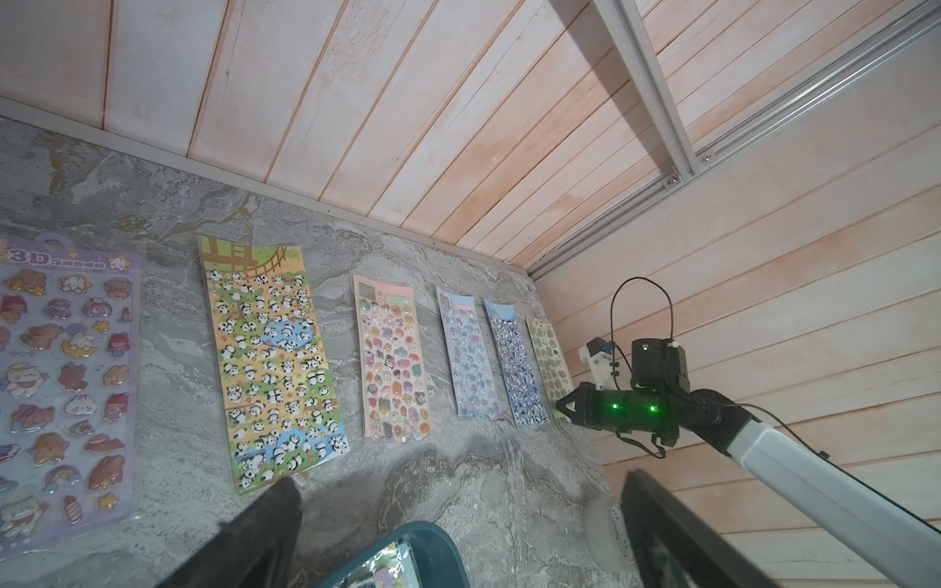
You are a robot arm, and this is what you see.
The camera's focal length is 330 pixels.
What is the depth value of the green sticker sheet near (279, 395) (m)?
Close to 0.301 m.
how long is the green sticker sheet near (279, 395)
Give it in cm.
It's about 21.2 cm long.
